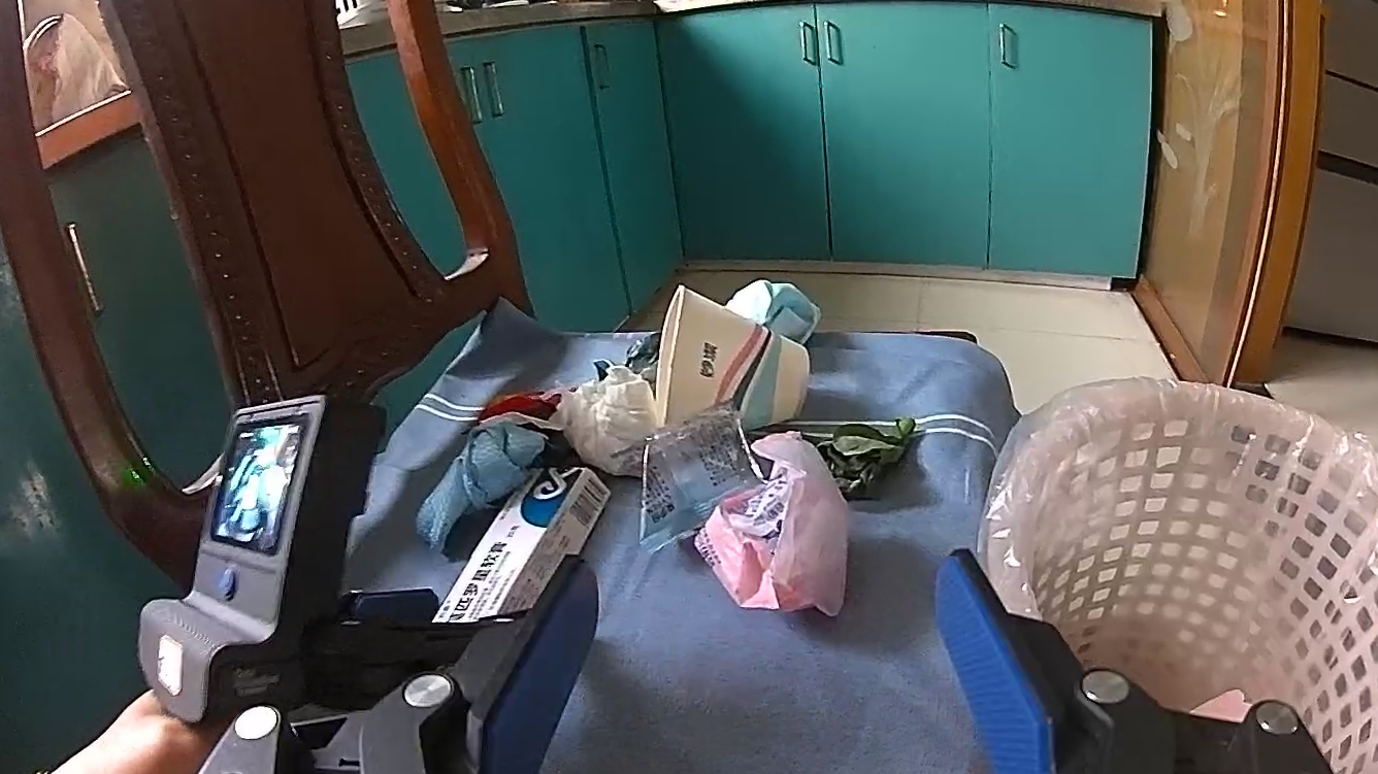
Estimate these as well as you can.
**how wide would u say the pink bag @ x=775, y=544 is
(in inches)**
around 2.3 inches

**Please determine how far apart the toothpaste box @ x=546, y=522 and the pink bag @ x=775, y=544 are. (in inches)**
around 5.3 inches

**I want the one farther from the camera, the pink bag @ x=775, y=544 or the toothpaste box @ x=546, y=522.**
the toothpaste box

